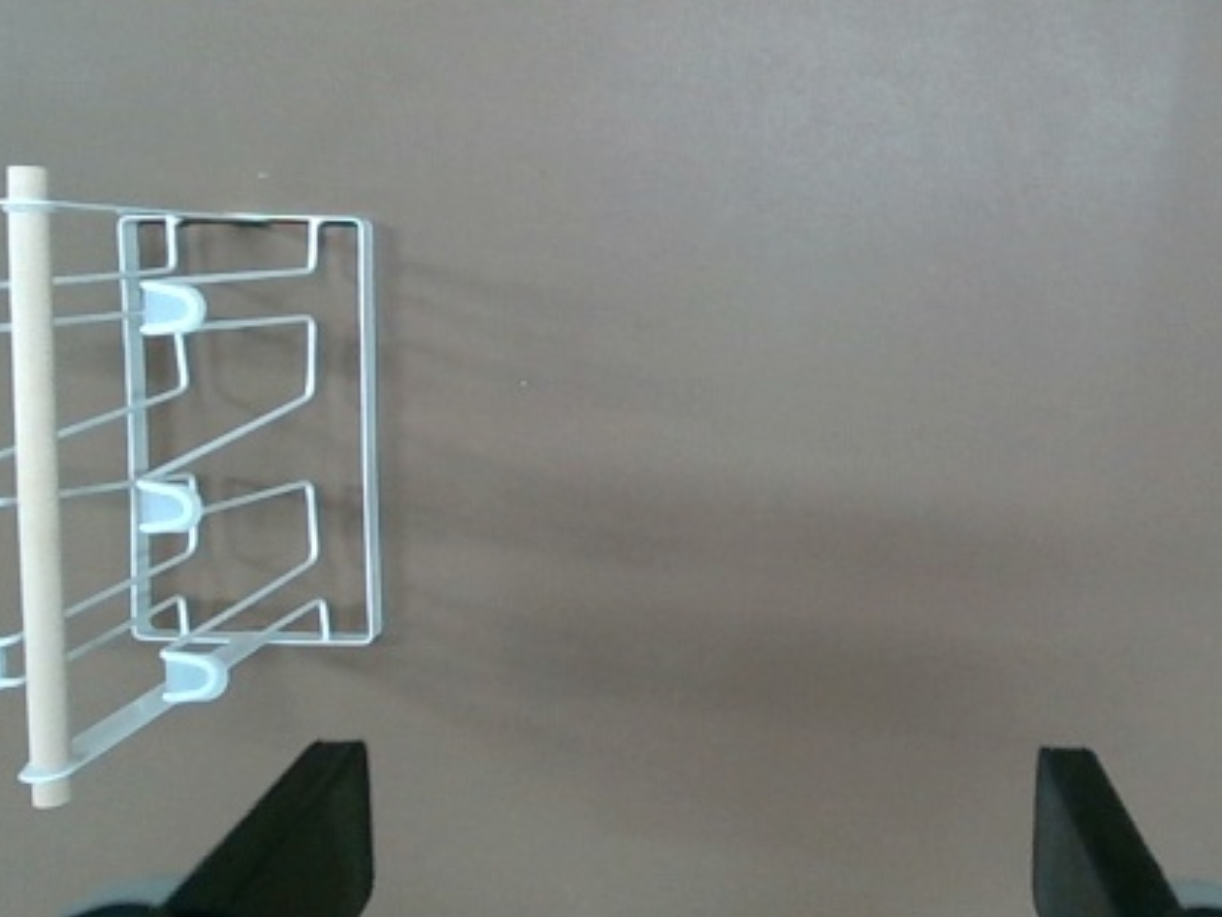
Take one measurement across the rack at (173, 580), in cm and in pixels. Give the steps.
Real span ~ 26.5 cm
Edge pixels: (127, 208), (140, 729)
Apparent span = sqrt((140 - 127)**2 + (729 - 208)**2) = 521 px
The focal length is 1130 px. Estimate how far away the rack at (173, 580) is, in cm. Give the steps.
Depth = focal length * real span / apparent span = 1130 * 26.5 / 521 = 57.5 cm
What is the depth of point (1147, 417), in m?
0.58
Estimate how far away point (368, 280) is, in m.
0.59
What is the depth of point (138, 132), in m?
0.59
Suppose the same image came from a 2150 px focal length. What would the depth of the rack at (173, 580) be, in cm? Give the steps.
Depth = focal length * real span / apparent span = 2150 * 26.5 / 521 = 109.4 cm
